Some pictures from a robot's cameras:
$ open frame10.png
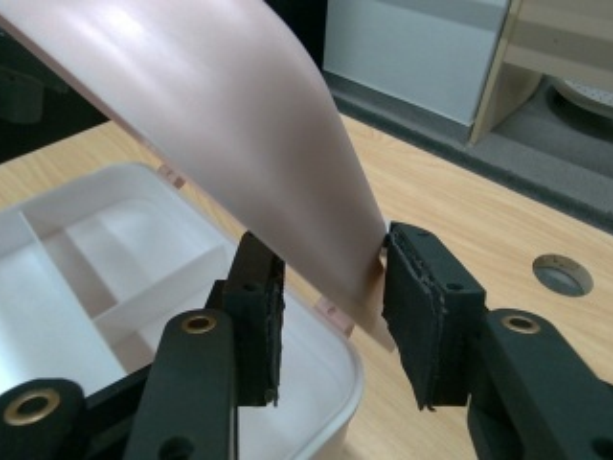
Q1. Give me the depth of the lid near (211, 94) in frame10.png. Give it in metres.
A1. 0.065

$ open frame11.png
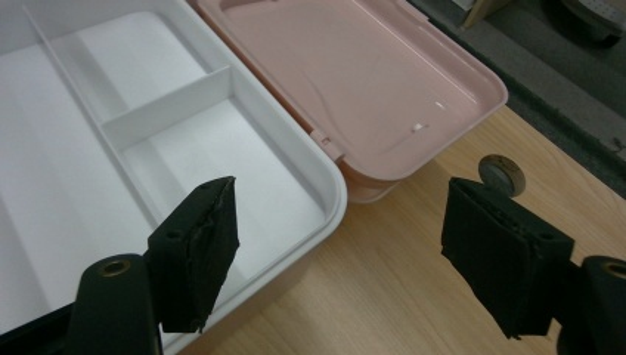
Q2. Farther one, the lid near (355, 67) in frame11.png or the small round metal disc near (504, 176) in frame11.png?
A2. small round metal disc

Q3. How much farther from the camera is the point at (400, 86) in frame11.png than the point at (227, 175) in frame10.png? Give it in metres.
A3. 0.178

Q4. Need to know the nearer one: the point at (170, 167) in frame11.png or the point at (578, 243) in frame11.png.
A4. point at (170, 167) in frame11.png

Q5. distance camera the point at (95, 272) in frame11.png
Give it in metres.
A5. 0.062

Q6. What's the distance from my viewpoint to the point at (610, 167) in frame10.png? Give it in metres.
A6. 1.467

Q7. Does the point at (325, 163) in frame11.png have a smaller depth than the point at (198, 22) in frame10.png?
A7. no

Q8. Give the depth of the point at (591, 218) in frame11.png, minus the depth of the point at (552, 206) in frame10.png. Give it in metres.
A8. -1.016

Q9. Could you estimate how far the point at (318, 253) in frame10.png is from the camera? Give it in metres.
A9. 0.083

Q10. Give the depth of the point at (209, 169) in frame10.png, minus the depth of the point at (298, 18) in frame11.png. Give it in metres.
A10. -0.205

